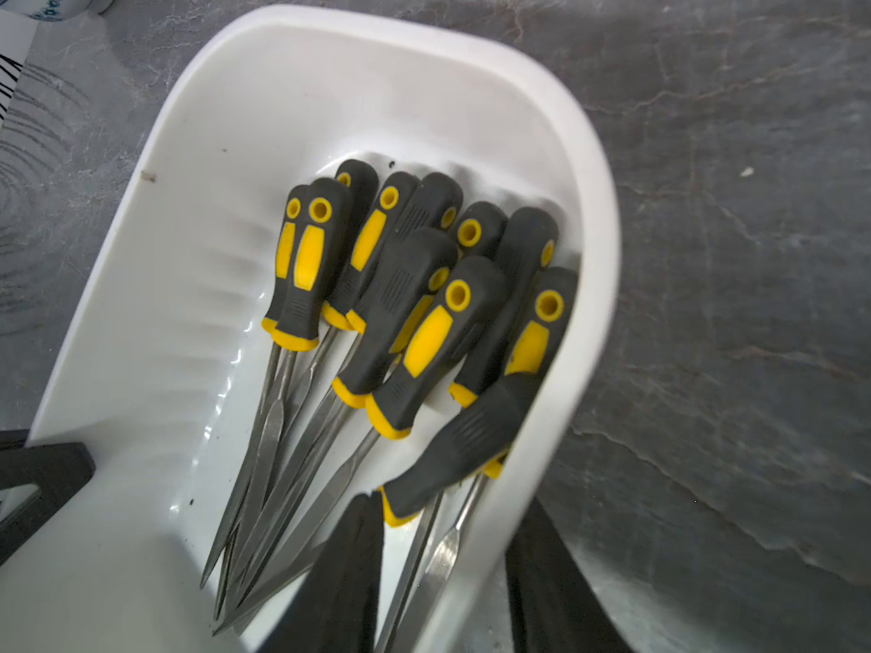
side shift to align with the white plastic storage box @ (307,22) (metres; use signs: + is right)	-0.039
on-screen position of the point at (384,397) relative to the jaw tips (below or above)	above
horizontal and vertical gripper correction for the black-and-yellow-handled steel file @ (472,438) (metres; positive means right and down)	[+0.007, -0.002]
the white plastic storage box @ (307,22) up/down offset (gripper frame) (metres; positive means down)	-0.092
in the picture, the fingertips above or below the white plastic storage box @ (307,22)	below
